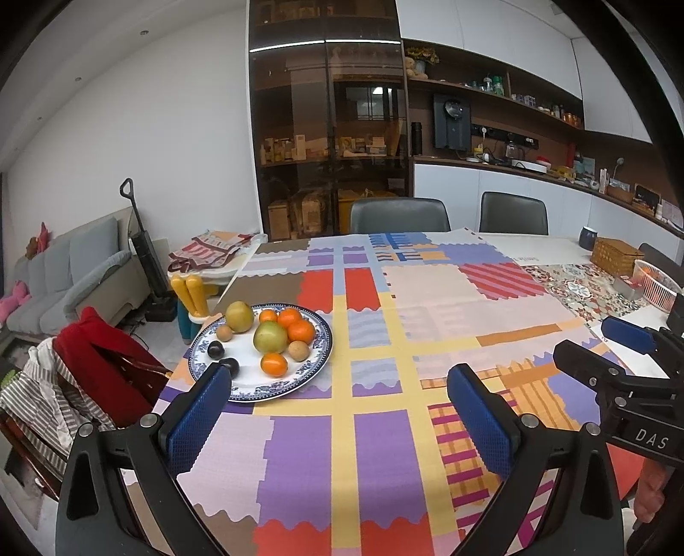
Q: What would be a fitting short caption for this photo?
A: Gripper's view of a dining room
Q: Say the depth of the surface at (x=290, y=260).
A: 0.670 meters.
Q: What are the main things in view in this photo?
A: A table with a colourful patchwork cloth, a plate of fruit, chairs, a sofa, an upright vacuum cleaner, cabinets and shelves, and black gripper fingers with blue pads.
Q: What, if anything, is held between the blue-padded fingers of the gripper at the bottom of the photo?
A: Nothing
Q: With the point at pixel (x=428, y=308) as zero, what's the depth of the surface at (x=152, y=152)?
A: 0.913 meters.
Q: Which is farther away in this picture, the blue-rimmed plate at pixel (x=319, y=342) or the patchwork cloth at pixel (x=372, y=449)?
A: The blue-rimmed plate.
